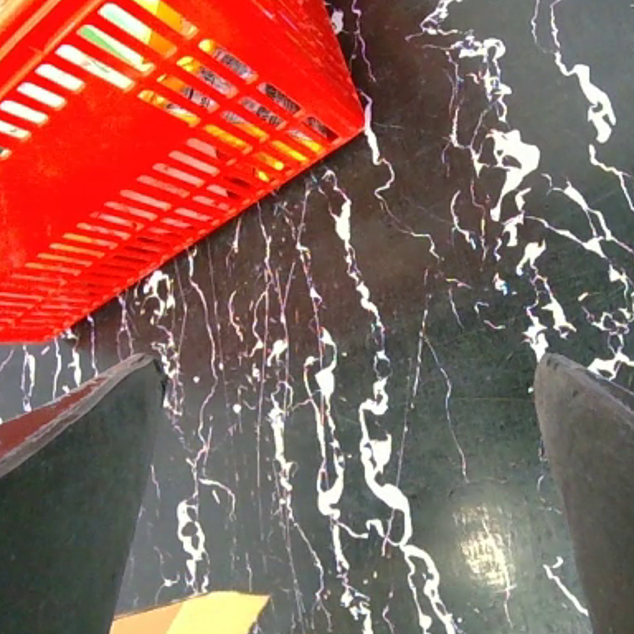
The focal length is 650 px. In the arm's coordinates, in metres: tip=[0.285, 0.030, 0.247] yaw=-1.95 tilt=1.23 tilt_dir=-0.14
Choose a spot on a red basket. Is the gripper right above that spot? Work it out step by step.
Red basket: at (63, 159)
Where the gripper would land: (603, 432)
Offset right in the image: about -0.233 m
Offset up in the image: about 0.149 m
Image right, in the arm's axes = (cos(yaw), sin(yaw)) = (cos(-1.95), sin(-1.95)) = (-0.370, -0.929)
Image up, in the arm's axes = (-sin(yaw), cos(yaw)) = (0.929, -0.370)
Move = offset right * image right + offset up * image up = -0.233 * (-0.370, -0.929) + 0.149 * (0.929, -0.370) = (0.225, 0.161) m
Target = tip + move = (0.285, 0.030) + (0.225, 0.161) = (0.510, 0.191) m
Length of the move = sqrt(0.225^2 + 0.161^2) = 0.277 m
Lined up (within 0.02 m)? 0.277 >= 0.02, so no
